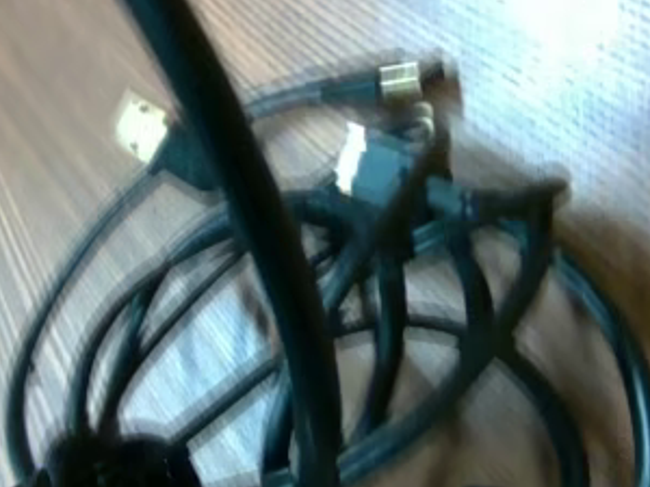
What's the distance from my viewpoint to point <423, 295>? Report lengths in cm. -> 18.3
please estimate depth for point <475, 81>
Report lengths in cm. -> 18.1
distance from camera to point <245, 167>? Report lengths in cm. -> 7.7
